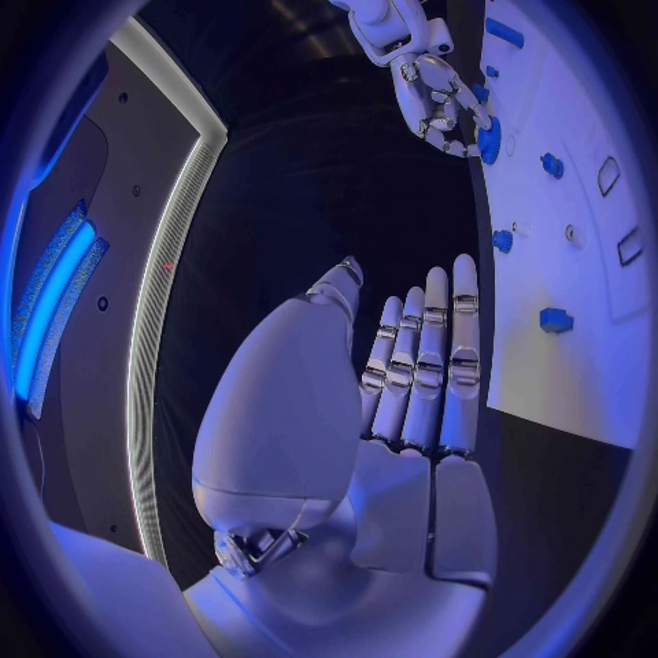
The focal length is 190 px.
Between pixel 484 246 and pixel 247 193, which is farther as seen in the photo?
pixel 247 193

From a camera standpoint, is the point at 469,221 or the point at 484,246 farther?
the point at 469,221

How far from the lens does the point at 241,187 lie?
87.2 centimetres

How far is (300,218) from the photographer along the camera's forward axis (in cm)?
71.1

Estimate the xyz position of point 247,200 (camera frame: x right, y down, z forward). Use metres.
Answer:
(-0.449, -0.545, 0.832)

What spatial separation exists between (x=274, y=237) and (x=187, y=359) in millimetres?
694

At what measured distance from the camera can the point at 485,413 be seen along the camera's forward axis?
18.4 centimetres

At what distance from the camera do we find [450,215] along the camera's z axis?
54.7cm

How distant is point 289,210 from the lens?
0.73 metres

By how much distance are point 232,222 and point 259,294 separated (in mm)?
433

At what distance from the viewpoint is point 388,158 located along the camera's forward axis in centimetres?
64.5

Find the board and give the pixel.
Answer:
[576, 328]

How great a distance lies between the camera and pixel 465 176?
54.4cm

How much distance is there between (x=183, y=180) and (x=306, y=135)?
918mm

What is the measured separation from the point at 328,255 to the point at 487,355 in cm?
56.1

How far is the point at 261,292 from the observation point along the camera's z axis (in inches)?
28.00

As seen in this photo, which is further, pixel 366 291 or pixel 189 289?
pixel 189 289

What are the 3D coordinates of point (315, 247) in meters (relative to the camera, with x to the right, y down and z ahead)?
(-0.062, -0.247, 0.671)
